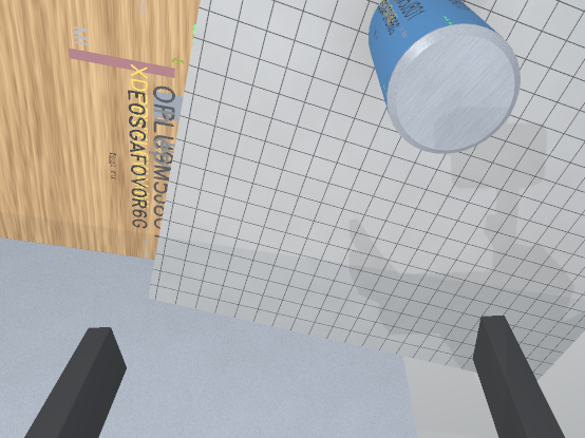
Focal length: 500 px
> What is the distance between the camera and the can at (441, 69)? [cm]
23.8 cm.
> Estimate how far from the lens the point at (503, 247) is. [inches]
It's about 17.5 in away.
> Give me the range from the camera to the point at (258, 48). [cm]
Roughly 35.7 cm from the viewpoint.
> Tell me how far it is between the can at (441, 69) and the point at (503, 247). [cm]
roughly 26.0 cm
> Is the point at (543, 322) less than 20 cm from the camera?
no
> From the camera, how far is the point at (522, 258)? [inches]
About 17.8 in from the camera.
